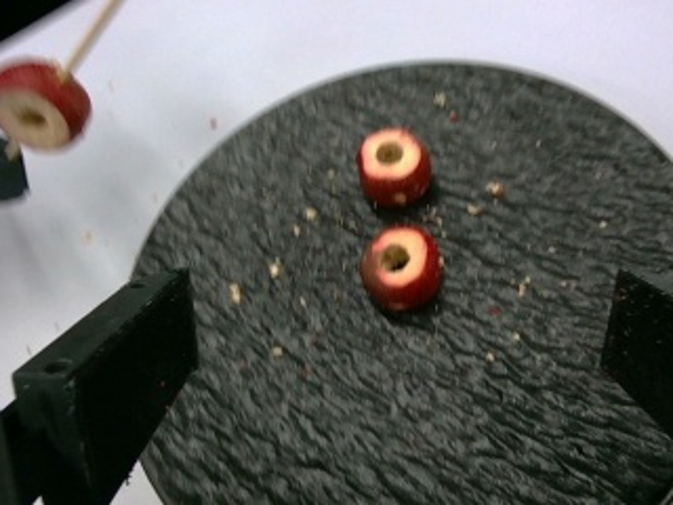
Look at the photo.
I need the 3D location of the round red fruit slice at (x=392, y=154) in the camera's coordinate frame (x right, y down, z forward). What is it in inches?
(0.6, -1.6, 7.3)
